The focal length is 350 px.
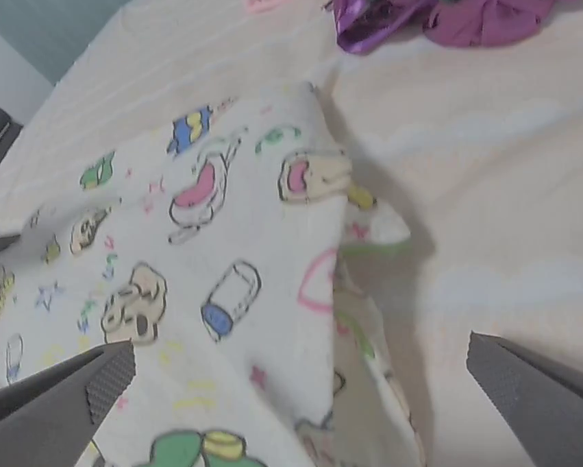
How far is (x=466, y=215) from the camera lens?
0.433 feet

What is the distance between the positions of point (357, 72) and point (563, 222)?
0.15m

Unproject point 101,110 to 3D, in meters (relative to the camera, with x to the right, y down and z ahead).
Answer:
(-0.304, -0.186, 0.500)

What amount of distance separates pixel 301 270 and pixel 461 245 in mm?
62

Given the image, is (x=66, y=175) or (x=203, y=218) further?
(x=66, y=175)

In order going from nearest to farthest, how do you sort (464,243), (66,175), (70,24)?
(464,243) < (66,175) < (70,24)

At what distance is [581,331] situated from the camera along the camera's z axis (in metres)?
0.09

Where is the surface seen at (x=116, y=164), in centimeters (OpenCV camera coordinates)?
(-13.9, -5.1, 26.1)

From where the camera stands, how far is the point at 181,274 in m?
0.16

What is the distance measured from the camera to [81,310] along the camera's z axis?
0.610ft

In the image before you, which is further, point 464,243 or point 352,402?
point 464,243

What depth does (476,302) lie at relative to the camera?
4.58 inches

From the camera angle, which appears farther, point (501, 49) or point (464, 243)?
point (501, 49)

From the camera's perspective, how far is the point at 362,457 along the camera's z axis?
0.328 feet

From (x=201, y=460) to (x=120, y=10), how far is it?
1.69 metres

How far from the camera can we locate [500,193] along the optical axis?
12.7 cm

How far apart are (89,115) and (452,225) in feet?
1.98

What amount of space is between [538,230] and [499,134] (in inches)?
1.92

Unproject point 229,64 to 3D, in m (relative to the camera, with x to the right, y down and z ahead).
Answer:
(-0.061, -0.163, 0.318)

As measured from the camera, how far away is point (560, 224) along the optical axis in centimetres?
10.9

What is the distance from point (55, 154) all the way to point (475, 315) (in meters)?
0.65

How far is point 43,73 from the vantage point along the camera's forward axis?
6.896 feet

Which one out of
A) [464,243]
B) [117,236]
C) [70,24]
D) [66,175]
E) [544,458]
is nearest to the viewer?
[544,458]
